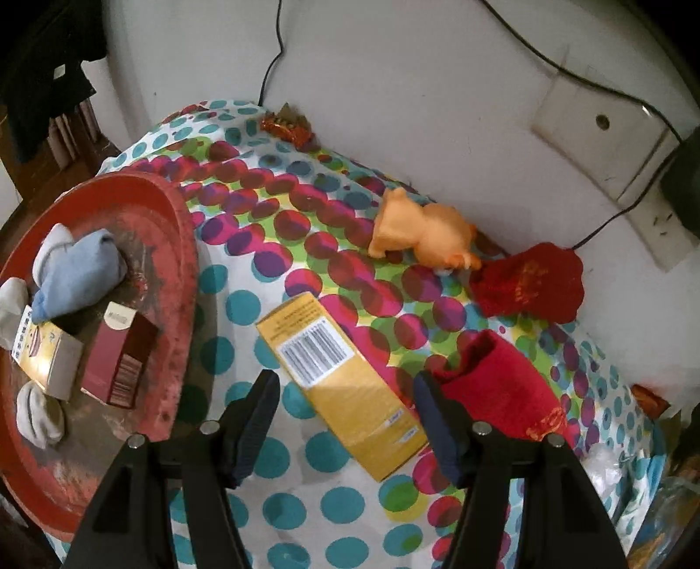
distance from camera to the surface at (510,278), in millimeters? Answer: About 156 millimeters.
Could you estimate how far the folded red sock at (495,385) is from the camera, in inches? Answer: About 4.4 inches.
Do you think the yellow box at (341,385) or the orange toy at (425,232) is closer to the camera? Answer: The yellow box.
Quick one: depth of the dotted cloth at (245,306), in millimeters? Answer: About 170 millimeters.
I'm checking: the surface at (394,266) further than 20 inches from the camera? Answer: No.
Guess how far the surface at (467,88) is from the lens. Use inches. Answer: About 5.4 inches.
